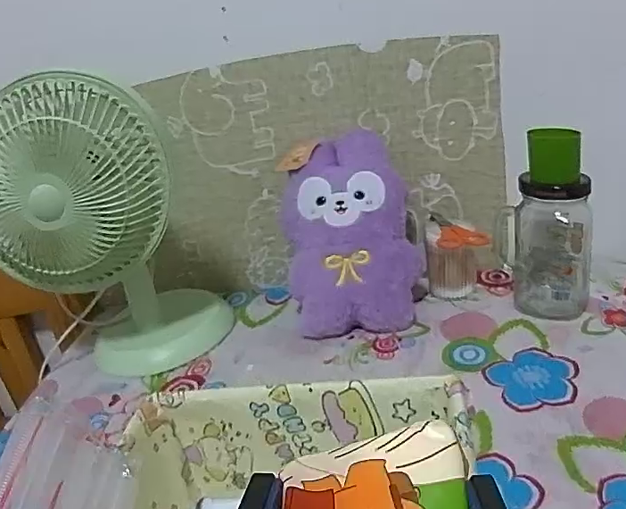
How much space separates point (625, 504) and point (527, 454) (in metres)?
0.083

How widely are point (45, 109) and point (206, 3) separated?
25.0 cm

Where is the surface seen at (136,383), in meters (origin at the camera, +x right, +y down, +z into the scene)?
(-0.185, 0.128, 0.541)

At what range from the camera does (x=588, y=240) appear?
0.485 m

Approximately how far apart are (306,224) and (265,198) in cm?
12.0

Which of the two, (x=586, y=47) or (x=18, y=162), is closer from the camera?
(x=18, y=162)

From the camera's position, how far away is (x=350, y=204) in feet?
1.817

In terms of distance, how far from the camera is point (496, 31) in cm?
55.5

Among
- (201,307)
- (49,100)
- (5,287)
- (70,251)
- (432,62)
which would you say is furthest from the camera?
(5,287)

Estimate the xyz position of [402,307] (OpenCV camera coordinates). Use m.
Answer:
(0.089, 0.052, 0.541)

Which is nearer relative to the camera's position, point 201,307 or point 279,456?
point 279,456

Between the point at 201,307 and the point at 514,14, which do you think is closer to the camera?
the point at 514,14

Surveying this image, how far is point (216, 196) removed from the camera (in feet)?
2.206

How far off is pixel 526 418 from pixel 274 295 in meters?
0.366

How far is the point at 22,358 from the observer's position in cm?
76.9

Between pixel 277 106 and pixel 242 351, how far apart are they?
0.279 meters

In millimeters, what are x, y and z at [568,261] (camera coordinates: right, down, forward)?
(243, 0, 487)

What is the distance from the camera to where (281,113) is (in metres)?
0.625

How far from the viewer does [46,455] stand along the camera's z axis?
0.142m

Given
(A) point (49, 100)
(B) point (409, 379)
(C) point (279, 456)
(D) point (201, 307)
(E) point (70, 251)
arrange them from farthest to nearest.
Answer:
(D) point (201, 307), (E) point (70, 251), (A) point (49, 100), (C) point (279, 456), (B) point (409, 379)

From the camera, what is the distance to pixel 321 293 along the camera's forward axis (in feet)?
1.781

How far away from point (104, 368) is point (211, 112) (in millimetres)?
317

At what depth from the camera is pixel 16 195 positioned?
442mm
